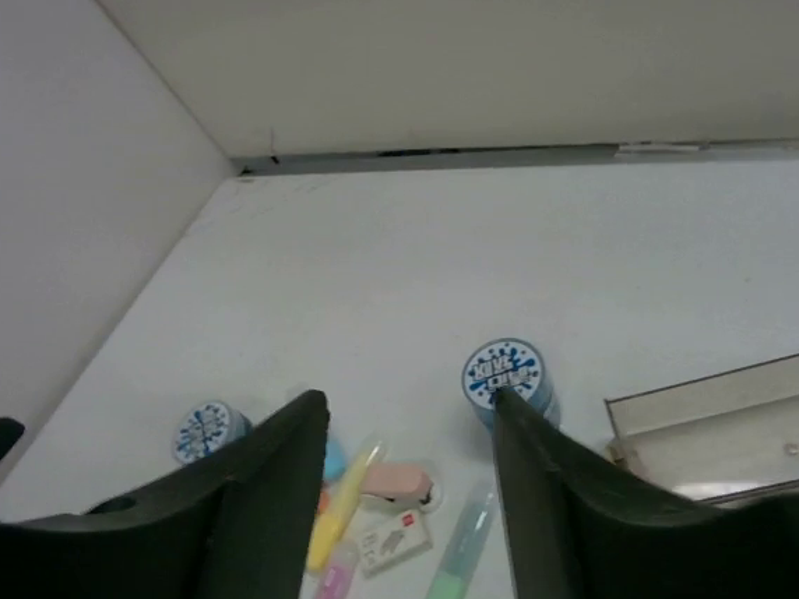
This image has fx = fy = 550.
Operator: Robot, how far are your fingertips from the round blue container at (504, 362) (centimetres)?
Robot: 27 centimetres from the fingertips.
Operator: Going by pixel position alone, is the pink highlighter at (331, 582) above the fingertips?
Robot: No.
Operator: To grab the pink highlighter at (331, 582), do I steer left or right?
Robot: Pretty sure it's left.
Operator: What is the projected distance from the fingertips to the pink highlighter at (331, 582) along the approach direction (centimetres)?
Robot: Something like 4 centimetres.
